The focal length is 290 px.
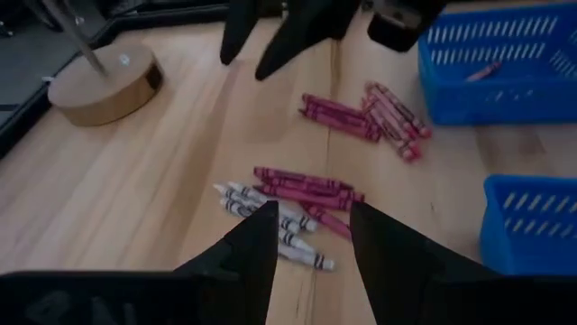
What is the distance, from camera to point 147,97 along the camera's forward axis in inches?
14.59

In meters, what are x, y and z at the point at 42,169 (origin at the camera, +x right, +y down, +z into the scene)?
(-0.278, 0.004, 0.324)

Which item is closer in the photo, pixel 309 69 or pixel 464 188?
pixel 464 188

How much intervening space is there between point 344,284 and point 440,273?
157 millimetres

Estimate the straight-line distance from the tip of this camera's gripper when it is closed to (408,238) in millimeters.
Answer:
40

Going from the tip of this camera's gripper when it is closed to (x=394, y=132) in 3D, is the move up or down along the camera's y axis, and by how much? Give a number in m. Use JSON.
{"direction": "up", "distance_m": 0.050}

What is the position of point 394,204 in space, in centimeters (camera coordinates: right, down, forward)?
(8.4, 3.2, 23.6)

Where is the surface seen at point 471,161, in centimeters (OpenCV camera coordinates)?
(15.5, -0.4, 25.0)

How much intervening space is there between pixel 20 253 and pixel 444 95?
39.6 cm

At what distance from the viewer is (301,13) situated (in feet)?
0.544

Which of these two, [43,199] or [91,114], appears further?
[91,114]

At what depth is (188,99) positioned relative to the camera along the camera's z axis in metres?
0.365

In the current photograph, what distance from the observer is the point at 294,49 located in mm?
176

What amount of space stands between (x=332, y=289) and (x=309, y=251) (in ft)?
0.100

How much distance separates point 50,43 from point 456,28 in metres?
3.386

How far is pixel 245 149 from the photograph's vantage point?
0.978 ft

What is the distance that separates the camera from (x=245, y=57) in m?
0.408

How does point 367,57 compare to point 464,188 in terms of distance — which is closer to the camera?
point 464,188

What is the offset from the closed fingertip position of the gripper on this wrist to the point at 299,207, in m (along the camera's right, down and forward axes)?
(-0.002, 0.016, 0.138)

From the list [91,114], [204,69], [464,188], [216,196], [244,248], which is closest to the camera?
[244,248]

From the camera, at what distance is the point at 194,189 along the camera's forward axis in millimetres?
276

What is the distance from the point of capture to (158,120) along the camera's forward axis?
348mm

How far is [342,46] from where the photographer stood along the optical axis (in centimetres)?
38.8

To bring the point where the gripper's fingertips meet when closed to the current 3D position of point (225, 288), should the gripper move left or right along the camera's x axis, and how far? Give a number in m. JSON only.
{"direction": "left", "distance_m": 0.020}

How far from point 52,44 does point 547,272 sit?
3.472m

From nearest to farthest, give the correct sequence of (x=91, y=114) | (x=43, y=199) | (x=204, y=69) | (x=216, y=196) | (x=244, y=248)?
(x=244, y=248), (x=216, y=196), (x=43, y=199), (x=91, y=114), (x=204, y=69)

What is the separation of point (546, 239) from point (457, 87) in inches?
4.96
